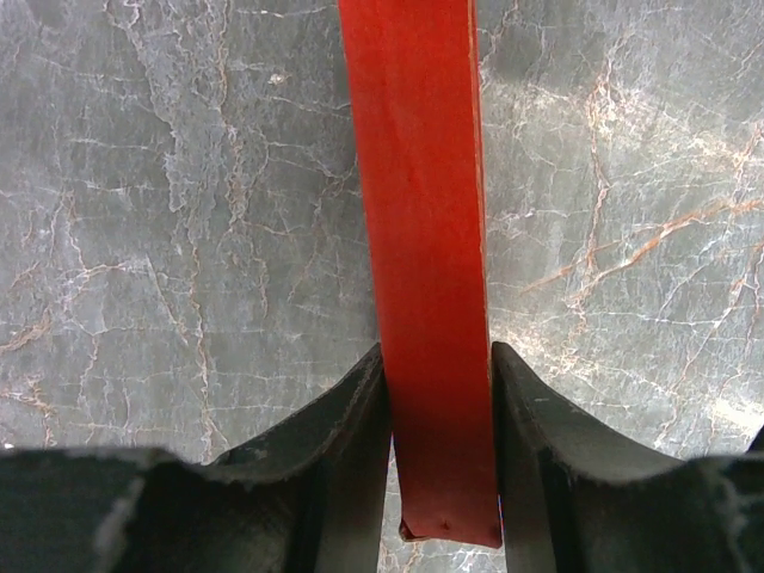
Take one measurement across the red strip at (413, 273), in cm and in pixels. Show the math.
Actual size ~ 2.3 cm
Edge pixels: (374, 275), (483, 270)
Size in the image = sqrt((483 - 374)**2 + (275 - 270)**2) = 109 px
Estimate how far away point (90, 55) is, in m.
0.17
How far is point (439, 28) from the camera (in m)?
0.09
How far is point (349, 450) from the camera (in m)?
0.08
